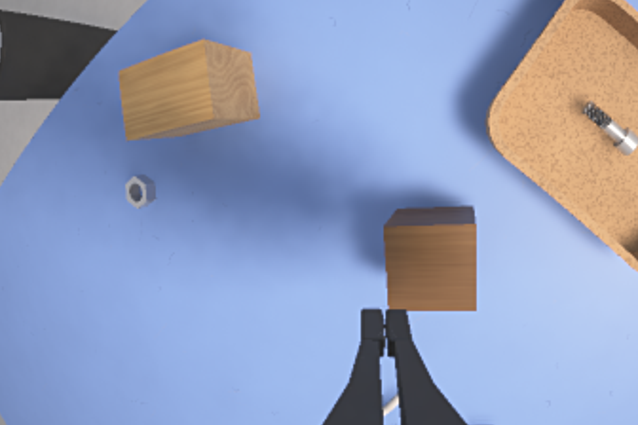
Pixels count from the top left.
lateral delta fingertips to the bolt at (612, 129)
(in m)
0.112 m to the right.
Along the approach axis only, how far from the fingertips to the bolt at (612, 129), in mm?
Approx. 40 mm.
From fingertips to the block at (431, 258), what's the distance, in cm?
Approx. 3.9 cm.
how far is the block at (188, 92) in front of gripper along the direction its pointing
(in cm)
Approx. 5.2 cm.
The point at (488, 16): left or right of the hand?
Right.
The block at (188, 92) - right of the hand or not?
No.
